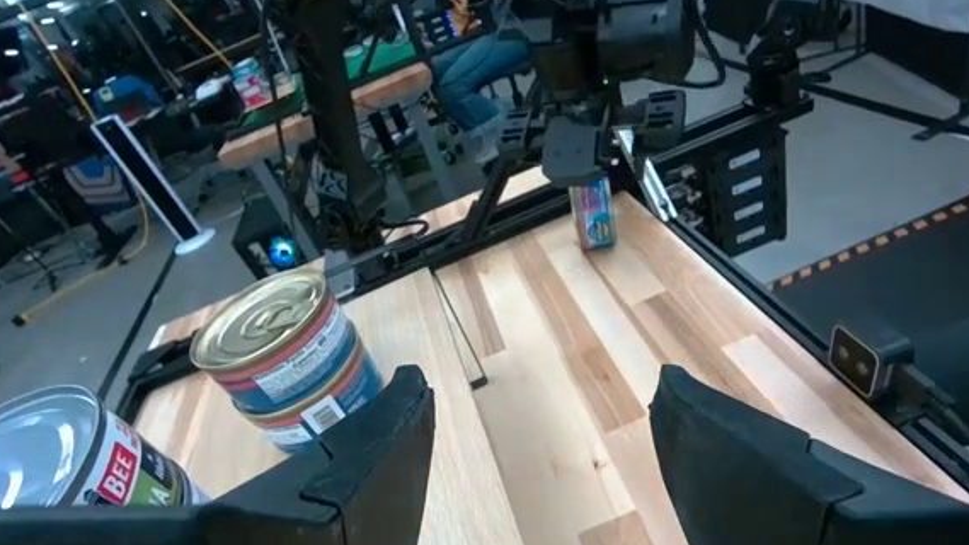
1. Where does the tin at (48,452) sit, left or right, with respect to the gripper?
Left.
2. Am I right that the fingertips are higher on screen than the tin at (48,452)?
Yes.
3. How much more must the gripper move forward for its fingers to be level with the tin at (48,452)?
16 millimetres.
